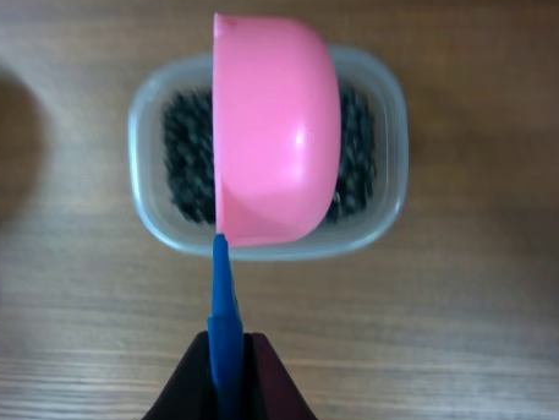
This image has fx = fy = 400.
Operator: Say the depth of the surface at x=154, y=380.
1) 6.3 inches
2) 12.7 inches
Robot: 2
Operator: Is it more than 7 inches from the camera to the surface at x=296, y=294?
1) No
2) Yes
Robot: 2
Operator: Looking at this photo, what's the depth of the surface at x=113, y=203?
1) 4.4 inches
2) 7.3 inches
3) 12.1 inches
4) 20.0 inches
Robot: 3
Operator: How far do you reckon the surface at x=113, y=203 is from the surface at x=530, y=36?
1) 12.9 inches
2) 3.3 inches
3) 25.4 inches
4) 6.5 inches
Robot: 1
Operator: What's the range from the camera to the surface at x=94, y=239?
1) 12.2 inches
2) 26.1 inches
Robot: 1
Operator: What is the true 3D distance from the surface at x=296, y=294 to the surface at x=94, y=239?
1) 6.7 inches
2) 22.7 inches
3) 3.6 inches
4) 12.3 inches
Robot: 1
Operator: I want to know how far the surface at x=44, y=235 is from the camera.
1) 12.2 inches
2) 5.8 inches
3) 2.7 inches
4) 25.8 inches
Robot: 1
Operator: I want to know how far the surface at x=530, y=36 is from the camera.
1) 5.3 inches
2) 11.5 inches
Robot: 2
